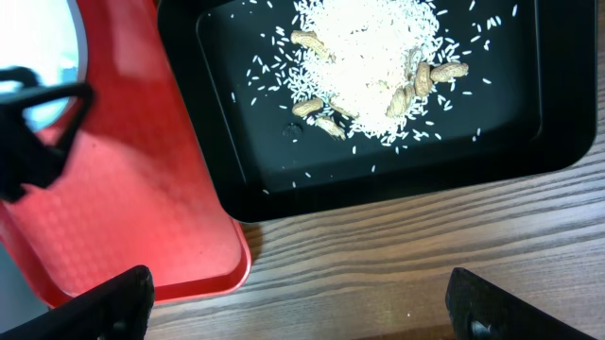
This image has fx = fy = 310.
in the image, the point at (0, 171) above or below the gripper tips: above
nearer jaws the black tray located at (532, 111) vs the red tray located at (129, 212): the black tray
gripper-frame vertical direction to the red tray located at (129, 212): down
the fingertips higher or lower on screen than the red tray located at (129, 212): lower
